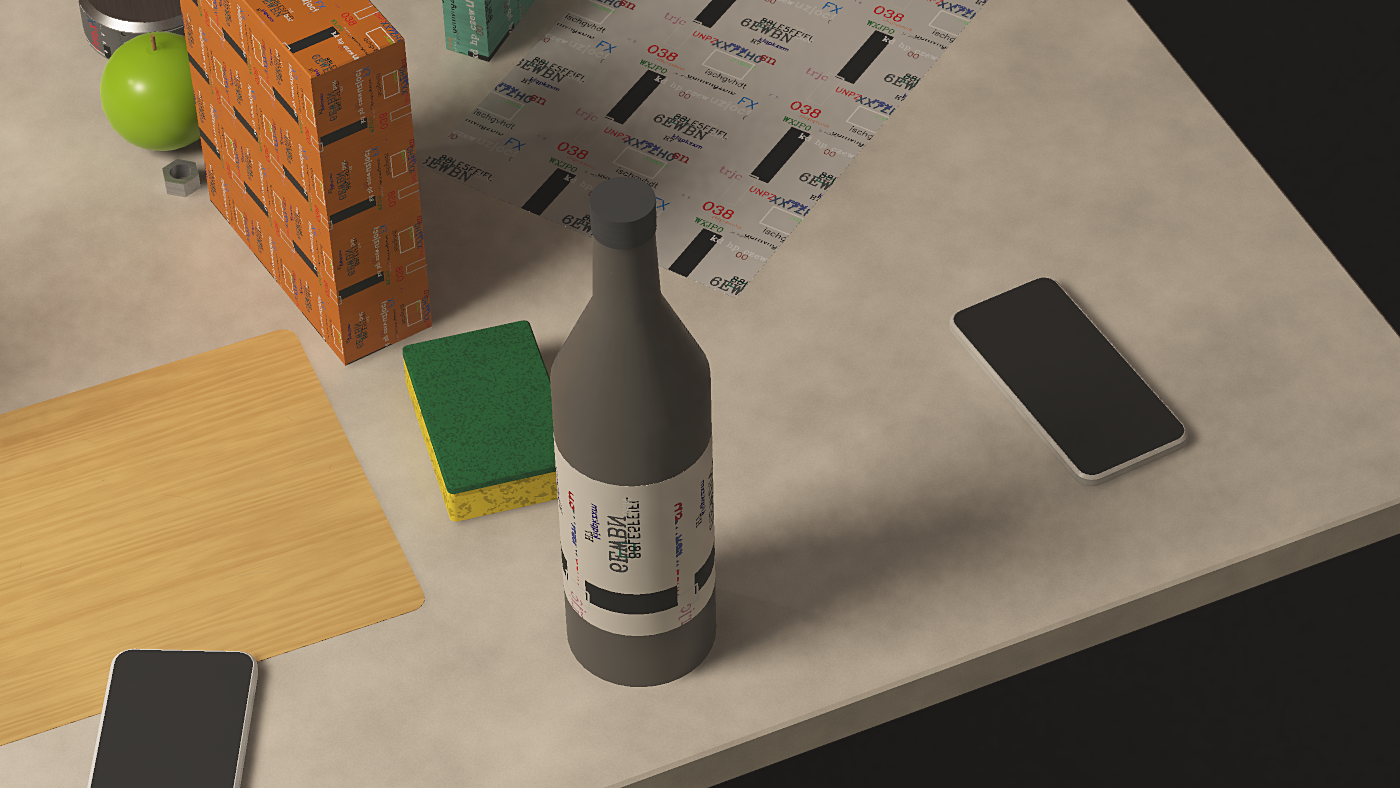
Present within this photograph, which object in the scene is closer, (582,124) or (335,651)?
(335,651)

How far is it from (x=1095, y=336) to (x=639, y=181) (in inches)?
16.49

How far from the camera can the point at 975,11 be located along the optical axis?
2.284 m

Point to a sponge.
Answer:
(485, 418)

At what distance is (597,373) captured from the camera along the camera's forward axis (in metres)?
1.792

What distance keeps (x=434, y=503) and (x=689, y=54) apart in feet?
1.231

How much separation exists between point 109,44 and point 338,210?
306mm

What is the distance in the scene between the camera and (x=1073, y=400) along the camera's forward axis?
6.739 ft

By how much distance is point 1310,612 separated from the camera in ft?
10.368

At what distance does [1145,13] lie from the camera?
367.6cm

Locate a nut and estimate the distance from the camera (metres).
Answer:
(179, 172), 2.194 metres

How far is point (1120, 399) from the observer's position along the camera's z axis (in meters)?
2.054

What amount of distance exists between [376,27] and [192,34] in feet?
0.522

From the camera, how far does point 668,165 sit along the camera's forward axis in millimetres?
2197

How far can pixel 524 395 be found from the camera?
2036 millimetres

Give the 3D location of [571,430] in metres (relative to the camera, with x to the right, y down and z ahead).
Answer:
(-0.060, 0.017, 1.815)

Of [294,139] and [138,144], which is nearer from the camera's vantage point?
[294,139]

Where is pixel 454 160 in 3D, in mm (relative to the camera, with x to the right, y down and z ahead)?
(-140, -133, 2203)
